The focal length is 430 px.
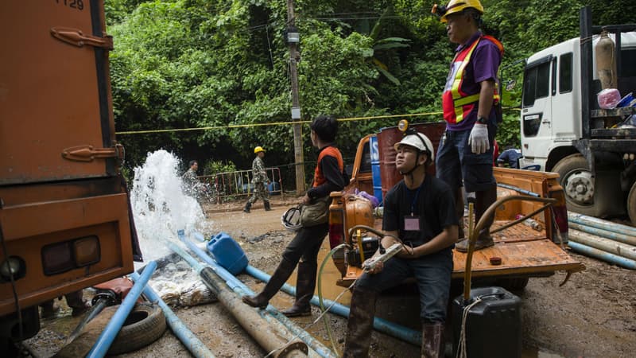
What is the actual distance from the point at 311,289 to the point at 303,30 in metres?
12.8

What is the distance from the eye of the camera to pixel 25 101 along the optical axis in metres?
2.35

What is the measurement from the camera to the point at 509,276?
10.4ft

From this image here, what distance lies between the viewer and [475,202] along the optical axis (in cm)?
362

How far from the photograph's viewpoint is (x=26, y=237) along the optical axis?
2.28m

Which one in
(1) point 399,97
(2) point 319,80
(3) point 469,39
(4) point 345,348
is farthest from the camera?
(1) point 399,97

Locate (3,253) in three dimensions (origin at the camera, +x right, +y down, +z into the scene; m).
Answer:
(-1.59, 0.38, 2.18)

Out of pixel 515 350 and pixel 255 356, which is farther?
pixel 255 356

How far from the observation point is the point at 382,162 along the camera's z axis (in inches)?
194

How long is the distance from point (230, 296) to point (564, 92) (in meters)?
6.85

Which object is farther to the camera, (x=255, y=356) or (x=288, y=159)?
(x=288, y=159)

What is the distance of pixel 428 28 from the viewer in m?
20.1

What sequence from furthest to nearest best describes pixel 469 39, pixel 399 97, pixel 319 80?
pixel 399 97, pixel 319 80, pixel 469 39

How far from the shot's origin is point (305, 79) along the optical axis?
14492 millimetres

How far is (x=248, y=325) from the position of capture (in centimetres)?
383

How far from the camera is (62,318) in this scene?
15.0 feet

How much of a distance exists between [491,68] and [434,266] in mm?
1609

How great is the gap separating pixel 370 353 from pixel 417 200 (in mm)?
1322

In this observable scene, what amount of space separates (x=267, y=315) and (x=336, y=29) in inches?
543

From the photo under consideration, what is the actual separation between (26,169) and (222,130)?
42.5ft

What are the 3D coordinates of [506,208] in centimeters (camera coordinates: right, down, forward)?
(206, 32, 470)

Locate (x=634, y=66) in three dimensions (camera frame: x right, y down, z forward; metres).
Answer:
(5.70, -2.03, 7.77)

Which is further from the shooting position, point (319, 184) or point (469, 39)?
point (319, 184)
